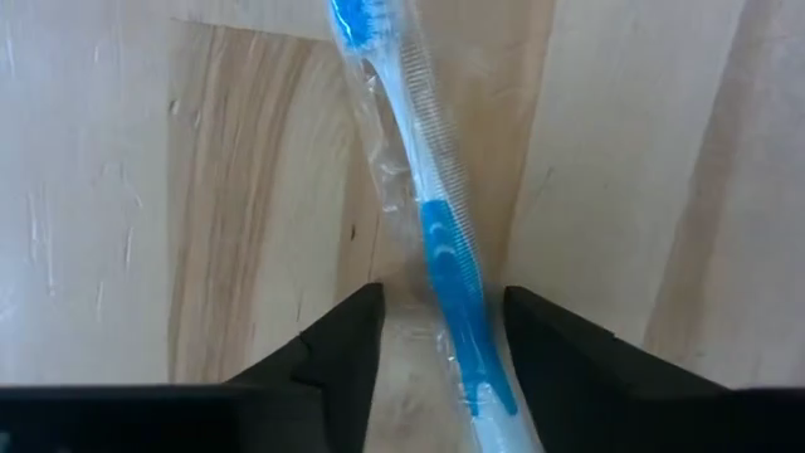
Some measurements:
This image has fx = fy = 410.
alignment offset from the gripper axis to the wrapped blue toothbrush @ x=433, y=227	0cm left; 2cm up
